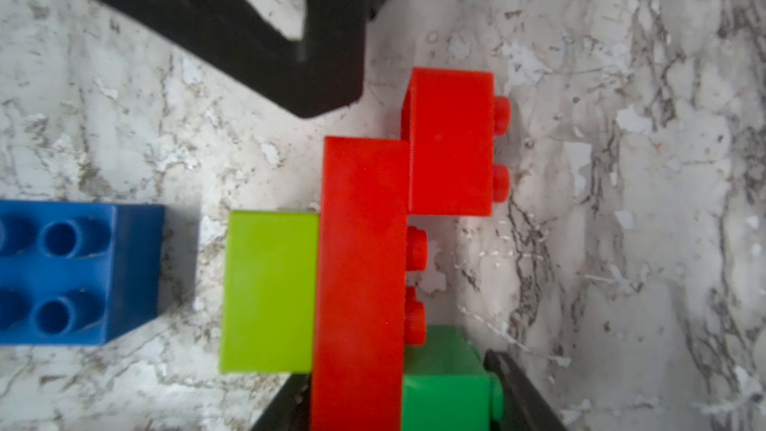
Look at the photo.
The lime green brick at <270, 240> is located 5.4 cm from the end effector's fingertips.
